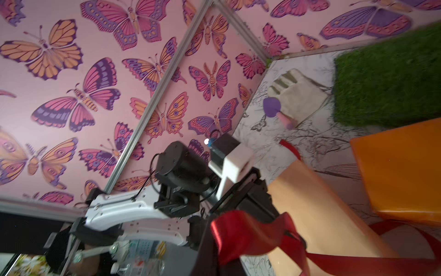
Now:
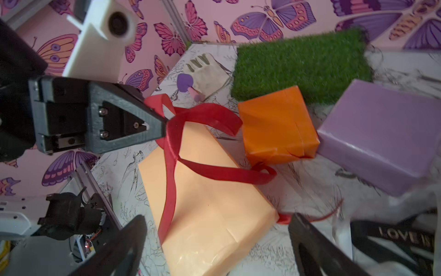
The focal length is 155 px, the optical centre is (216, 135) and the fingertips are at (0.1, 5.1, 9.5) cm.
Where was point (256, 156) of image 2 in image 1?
[392, 216]
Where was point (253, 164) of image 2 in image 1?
[385, 219]
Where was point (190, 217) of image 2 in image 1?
out of view
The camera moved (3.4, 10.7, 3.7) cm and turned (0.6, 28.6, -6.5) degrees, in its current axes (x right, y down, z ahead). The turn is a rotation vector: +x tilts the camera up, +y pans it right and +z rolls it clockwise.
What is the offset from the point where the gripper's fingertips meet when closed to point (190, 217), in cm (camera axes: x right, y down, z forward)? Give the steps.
Match in image 1: out of view, so can't triangulate
Estimated depth: about 23.4 cm
Right of the camera: about -3.9 cm
Down from the camera: about 11.5 cm
From the fingertips = (right, down, depth) - fingertips = (-3.9, 11.5, 23.4) - (0.1, 5.1, 9.5) = (-4.0, 6.4, 13.9) cm
Between the fingers? no
